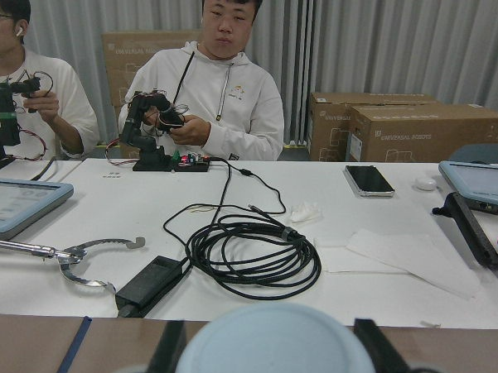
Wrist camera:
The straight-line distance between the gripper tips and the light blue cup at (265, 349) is 20 millimetres.
